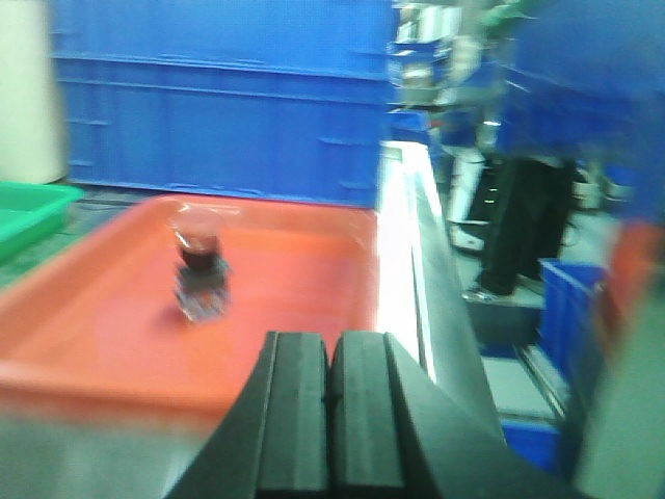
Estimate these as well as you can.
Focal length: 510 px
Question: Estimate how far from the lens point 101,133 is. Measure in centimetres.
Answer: 64.9 cm

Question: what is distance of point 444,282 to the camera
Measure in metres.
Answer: 0.405 m

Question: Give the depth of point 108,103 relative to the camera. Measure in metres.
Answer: 0.633 m

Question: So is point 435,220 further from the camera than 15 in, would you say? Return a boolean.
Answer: true

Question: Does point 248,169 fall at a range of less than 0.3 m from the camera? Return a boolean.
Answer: false

